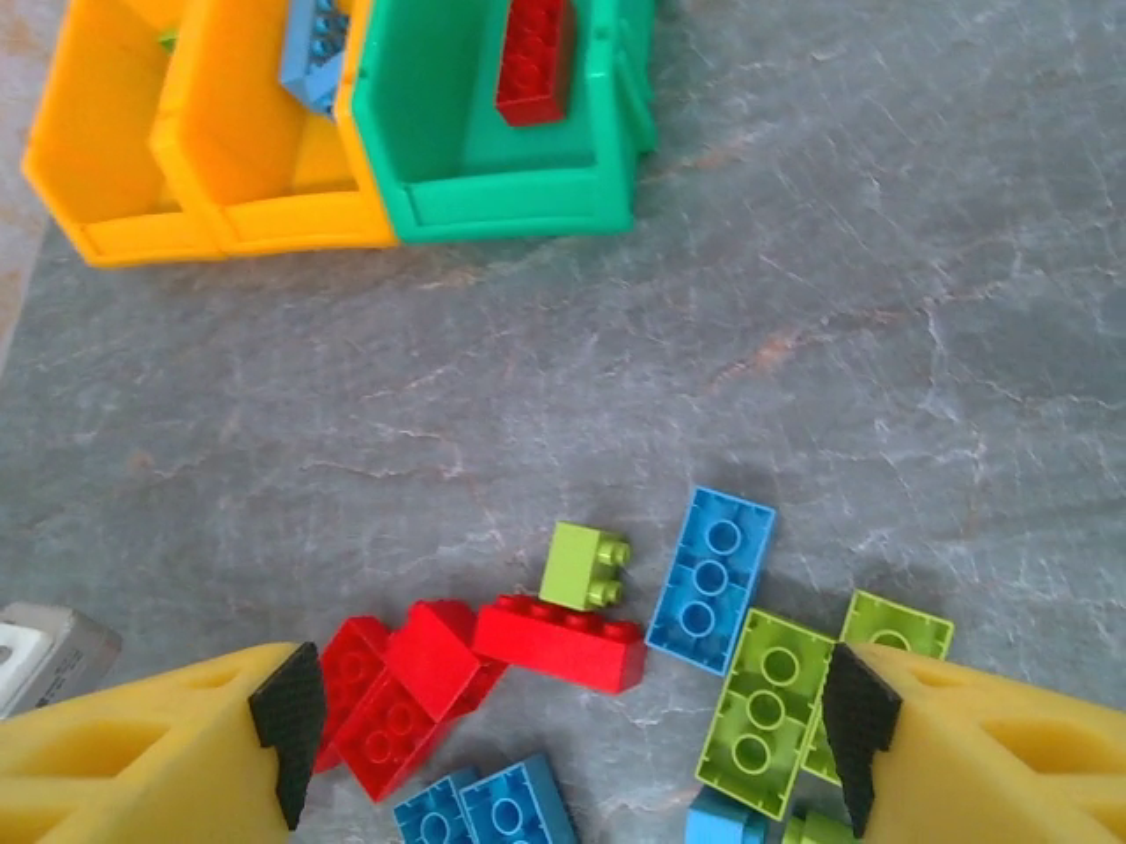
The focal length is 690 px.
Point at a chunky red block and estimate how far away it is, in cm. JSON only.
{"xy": [592, 651], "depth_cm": 25.9}
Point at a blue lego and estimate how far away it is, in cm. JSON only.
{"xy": [713, 575], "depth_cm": 26.7}
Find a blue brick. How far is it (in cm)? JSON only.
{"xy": [431, 818], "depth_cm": 28.1}
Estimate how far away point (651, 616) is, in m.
0.285
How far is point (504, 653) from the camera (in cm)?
27.3
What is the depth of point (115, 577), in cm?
40.8
